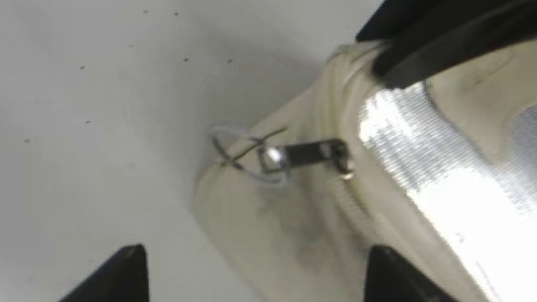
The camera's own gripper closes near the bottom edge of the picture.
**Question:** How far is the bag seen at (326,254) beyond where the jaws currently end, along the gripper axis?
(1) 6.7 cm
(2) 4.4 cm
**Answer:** 1

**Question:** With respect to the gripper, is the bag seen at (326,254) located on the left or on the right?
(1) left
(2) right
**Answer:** 2

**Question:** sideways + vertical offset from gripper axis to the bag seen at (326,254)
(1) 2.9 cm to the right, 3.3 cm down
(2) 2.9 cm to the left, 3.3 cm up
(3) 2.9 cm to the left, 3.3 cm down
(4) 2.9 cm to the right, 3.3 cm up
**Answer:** 1

